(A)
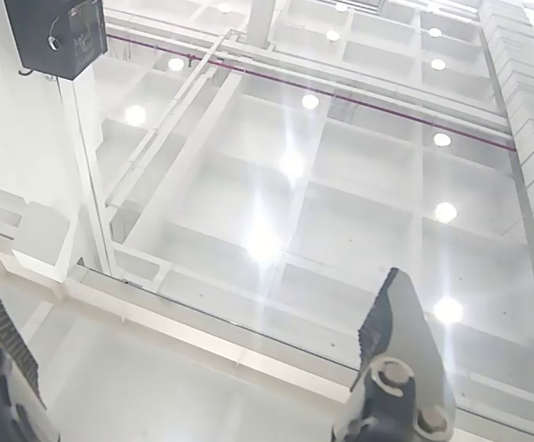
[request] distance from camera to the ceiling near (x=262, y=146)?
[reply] 13.5 ft
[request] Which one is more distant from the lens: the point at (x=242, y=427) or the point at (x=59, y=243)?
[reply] the point at (x=242, y=427)
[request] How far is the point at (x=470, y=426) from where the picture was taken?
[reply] 7.9 ft
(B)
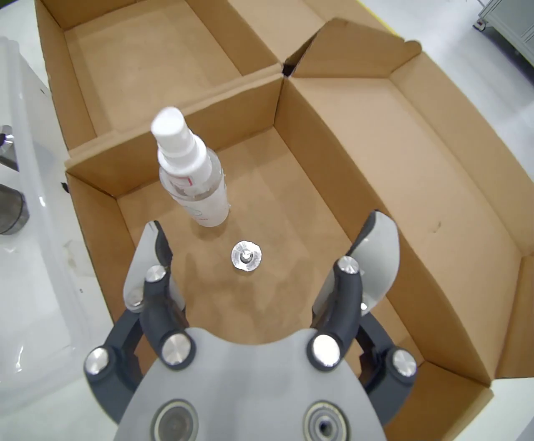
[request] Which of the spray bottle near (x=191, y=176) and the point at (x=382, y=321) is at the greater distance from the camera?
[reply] the point at (x=382, y=321)
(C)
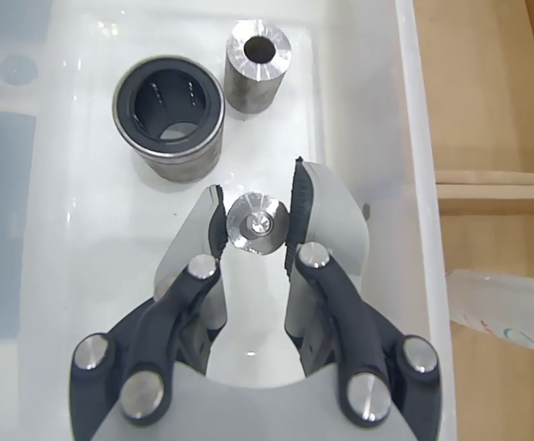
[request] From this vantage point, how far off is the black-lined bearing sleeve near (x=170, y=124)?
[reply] 0.6 ft
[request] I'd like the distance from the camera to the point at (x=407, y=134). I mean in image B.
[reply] 0.7 ft
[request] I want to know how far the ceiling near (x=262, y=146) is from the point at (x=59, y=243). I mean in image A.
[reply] 8.2 ft
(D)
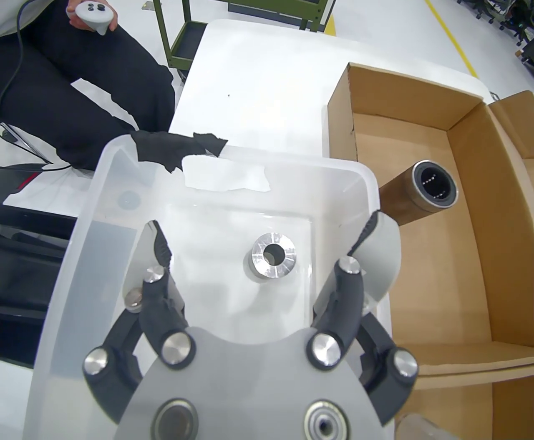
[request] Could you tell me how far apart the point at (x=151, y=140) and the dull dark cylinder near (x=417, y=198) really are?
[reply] 0.7 ft
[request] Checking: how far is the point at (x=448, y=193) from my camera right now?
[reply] 0.6 ft
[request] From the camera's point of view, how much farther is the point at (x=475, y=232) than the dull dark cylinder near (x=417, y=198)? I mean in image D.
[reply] 0.2 ft
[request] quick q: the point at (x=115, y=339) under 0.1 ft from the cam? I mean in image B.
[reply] no
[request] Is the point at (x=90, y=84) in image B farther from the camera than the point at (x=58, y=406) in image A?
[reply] no
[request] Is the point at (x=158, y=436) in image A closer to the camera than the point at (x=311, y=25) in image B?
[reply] no
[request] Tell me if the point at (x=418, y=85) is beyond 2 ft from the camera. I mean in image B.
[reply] no
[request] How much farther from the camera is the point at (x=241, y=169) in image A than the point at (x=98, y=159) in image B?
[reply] 12.4 ft
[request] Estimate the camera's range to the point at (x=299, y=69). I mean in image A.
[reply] 15.4 ft
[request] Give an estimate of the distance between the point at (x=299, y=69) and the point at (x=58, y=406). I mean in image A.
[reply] 14.3 ft
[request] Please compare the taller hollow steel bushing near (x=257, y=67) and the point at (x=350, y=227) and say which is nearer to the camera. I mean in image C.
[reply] the point at (x=350, y=227)
